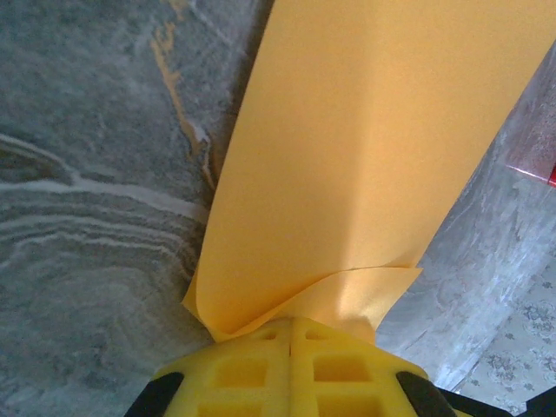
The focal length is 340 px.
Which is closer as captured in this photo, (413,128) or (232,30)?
(232,30)

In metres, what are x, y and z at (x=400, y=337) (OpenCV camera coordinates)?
(0.062, 0.068, 0.178)

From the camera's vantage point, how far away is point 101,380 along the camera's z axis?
0.197 ft

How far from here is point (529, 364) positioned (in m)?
0.60

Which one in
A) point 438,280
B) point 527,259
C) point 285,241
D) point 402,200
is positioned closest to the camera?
point 285,241

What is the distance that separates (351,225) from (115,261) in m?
0.06

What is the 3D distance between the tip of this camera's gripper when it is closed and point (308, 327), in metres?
0.01

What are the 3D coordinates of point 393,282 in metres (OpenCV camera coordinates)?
(0.039, 0.026, 0.120)

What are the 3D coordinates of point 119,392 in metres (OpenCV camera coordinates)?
(-0.031, 0.035, 0.065)

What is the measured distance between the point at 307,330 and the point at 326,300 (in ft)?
0.06

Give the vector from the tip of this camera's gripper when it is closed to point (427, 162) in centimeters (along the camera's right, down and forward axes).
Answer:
(3.9, -4.8, 0.1)

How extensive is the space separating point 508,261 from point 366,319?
0.736ft

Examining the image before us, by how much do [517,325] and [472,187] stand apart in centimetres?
63.5

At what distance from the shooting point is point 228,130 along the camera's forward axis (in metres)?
0.05

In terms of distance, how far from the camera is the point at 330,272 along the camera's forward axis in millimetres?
92

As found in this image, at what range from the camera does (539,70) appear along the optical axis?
119mm

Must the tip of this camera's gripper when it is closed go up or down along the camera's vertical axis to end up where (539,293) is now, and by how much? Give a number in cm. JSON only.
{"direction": "down", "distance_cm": 11.4}

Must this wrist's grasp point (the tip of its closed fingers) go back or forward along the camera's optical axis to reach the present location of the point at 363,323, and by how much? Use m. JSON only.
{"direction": "forward", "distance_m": 0.029}

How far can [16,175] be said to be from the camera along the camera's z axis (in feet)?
0.12

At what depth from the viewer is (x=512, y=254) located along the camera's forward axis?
276 millimetres

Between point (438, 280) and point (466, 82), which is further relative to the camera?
point (438, 280)

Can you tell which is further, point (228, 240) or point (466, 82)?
point (466, 82)

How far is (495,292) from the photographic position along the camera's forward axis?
1.047ft

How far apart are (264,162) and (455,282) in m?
0.18

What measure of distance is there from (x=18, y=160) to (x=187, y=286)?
0.112 feet

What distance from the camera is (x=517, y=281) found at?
1.287ft

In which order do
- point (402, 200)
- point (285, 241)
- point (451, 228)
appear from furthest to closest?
point (451, 228)
point (402, 200)
point (285, 241)
